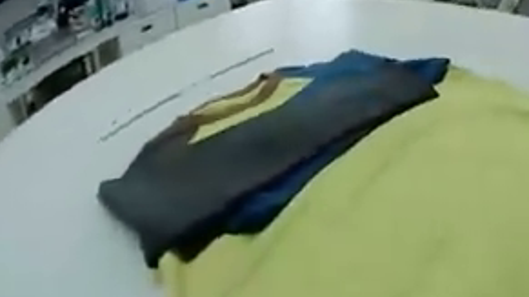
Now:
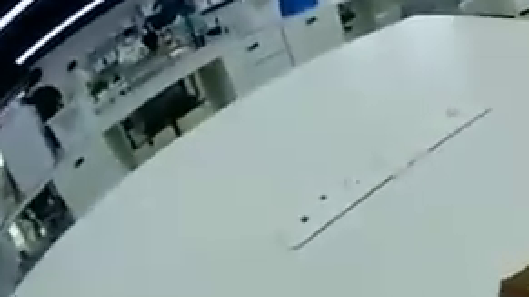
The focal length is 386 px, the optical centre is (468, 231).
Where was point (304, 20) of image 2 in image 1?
[195, 5]
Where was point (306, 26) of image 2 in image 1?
[196, 11]
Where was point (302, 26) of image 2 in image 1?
[193, 10]
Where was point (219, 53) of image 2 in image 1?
[116, 33]
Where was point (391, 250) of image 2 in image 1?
[150, 131]
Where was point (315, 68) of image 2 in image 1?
[175, 36]
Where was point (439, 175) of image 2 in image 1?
[205, 89]
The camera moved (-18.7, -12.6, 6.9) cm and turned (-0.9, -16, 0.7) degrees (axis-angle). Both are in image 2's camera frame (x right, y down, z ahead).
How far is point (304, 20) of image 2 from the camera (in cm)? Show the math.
In image 1: (195, 5)
Lens distortion: too large to triangulate
Depth by eye: about 190.2 cm
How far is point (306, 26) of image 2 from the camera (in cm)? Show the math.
In image 1: (196, 11)
Lens distortion: too large to triangulate
Depth by eye: about 192.3 cm
